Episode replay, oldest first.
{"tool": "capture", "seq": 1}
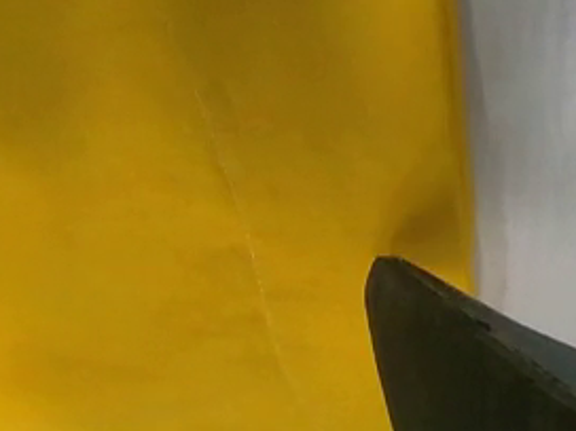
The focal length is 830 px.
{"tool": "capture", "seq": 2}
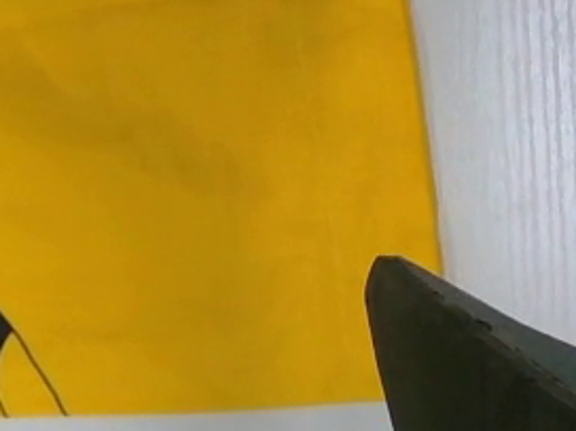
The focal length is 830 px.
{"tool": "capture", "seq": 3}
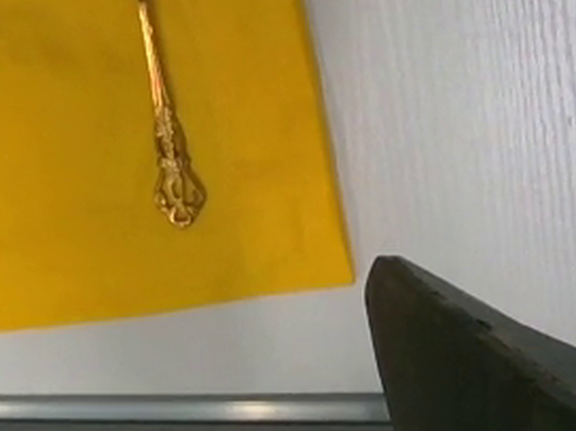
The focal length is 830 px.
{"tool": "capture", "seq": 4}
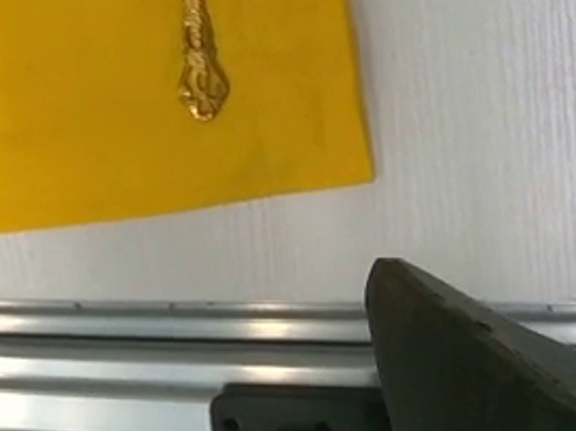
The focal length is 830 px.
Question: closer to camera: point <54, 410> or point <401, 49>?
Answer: Point <401, 49>.

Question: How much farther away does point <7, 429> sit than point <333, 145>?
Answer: 6.9cm.

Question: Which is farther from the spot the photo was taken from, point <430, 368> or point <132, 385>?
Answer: Point <132, 385>.

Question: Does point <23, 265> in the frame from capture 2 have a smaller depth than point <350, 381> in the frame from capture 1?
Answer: No.

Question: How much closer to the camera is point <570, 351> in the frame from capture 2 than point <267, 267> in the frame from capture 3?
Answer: 23.9cm.

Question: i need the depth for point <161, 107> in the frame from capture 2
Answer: 34.5cm.

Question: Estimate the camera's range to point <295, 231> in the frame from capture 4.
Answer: 35.8cm.

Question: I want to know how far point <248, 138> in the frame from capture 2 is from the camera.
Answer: 34.7cm.

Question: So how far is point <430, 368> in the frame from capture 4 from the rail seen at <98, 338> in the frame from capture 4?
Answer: 28.8cm.

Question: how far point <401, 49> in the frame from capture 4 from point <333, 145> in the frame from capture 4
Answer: 4.5cm.

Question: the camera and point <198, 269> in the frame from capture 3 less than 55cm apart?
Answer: Yes.

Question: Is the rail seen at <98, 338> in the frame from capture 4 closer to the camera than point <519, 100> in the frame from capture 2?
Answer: No.

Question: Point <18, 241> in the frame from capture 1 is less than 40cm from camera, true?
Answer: Yes.

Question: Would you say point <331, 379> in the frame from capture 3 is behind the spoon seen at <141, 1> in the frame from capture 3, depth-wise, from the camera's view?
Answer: Yes.

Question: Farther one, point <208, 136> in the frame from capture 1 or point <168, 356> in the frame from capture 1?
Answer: Point <168, 356> in the frame from capture 1.

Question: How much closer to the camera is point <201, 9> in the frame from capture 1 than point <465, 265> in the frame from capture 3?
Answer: 21.4cm.

